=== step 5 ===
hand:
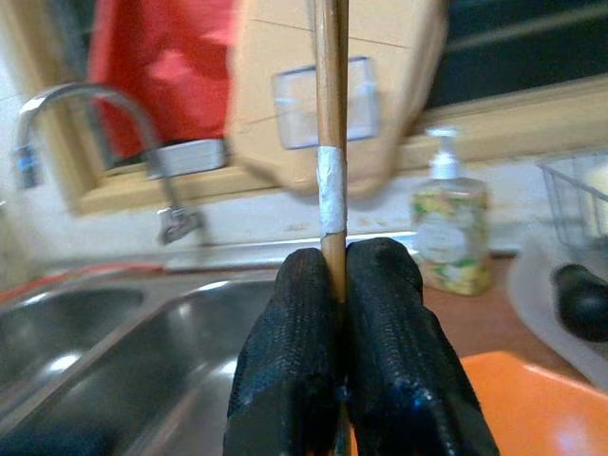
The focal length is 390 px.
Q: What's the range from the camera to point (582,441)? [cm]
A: 19.3 cm
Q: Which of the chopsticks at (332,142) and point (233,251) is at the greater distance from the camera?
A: Point (233,251)
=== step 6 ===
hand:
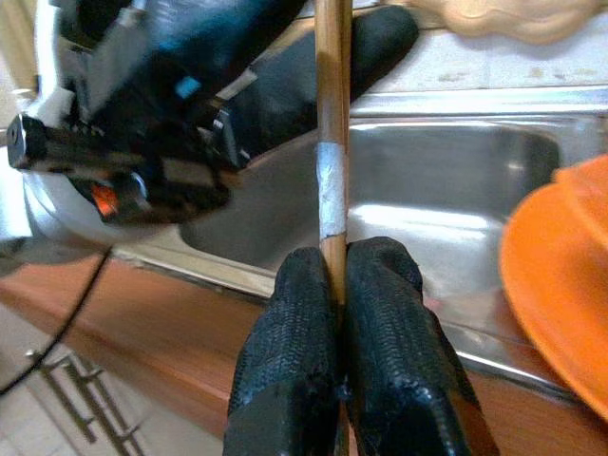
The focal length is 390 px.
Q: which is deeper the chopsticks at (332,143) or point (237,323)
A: Point (237,323)
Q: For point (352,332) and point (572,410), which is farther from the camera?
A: Point (572,410)
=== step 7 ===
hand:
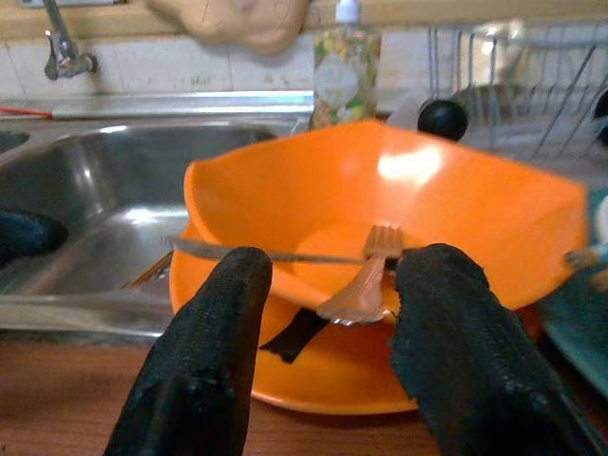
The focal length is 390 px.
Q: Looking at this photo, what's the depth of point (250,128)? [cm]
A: 51.8 cm
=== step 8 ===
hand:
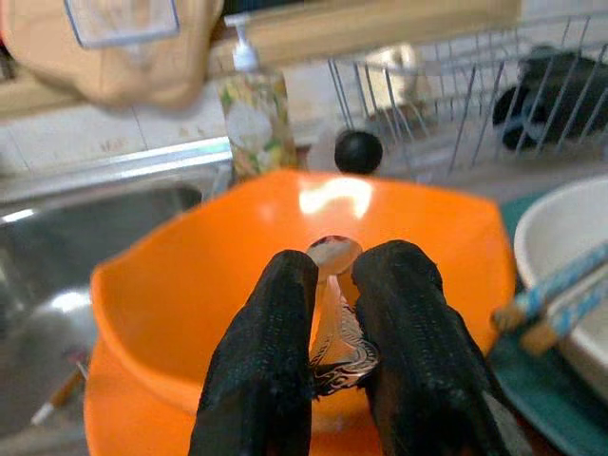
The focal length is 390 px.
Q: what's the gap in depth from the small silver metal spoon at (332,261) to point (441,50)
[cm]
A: 40.0 cm
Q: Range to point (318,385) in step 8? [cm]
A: 7.5 cm
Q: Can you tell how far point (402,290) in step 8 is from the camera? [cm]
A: 7.2 cm
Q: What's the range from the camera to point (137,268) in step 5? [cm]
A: 70.2 cm
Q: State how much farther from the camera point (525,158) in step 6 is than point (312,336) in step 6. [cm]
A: 37.8 cm
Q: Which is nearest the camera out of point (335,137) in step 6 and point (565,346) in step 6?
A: Point (335,137) in step 6
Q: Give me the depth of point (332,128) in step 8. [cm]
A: 51.4 cm
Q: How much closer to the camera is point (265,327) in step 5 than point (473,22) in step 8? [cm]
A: 46.9 cm
